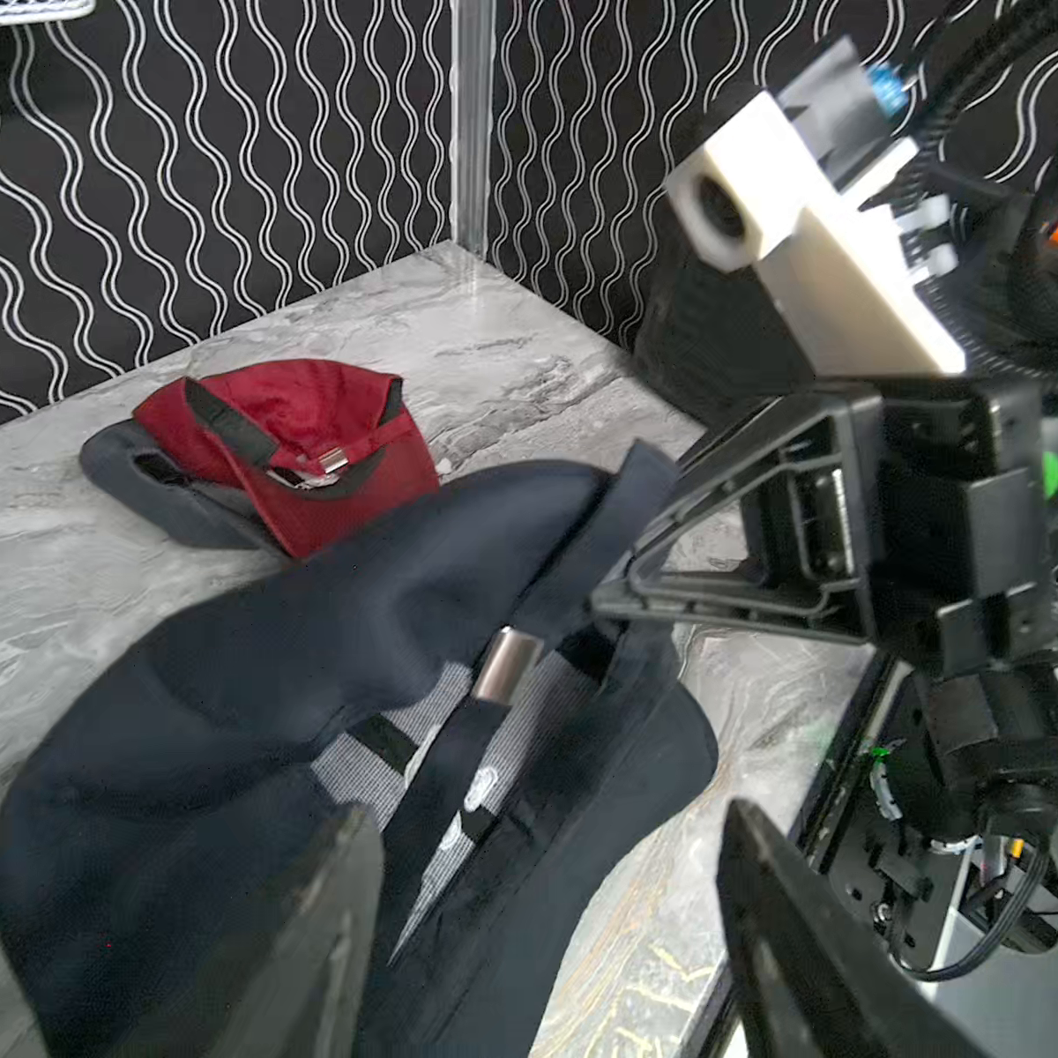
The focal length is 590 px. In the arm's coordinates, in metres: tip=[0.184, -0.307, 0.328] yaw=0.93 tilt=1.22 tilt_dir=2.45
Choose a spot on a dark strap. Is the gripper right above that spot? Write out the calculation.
Dark strap: at (554, 600)
Where the gripper would land: (471, 1013)
Offset right in the image ≈ 0.006 m
Offset up in the image ≈ 0.067 m
Image right, in the arm's axes = (cos(yaw), sin(yaw)) = (cos(0.93), sin(0.93)) = (0.598, 0.802)
Image up, in the arm's axes = (-sin(yaw), cos(yaw)) = (-0.802, 0.598)
Move = offset right * image right + offset up * image up = 0.006 * (0.598, 0.802) + 0.067 * (-0.802, 0.598) = (-0.050, 0.045) m
New position = tip + move = (0.184, -0.307) + (-0.050, 0.045) = (0.134, -0.262) m
Distance to move = sqrt((-0.050)^2 + 0.045^2) = 0.067 m
Lined up (within 0.02 m)? 0.067 >= 0.02, so no
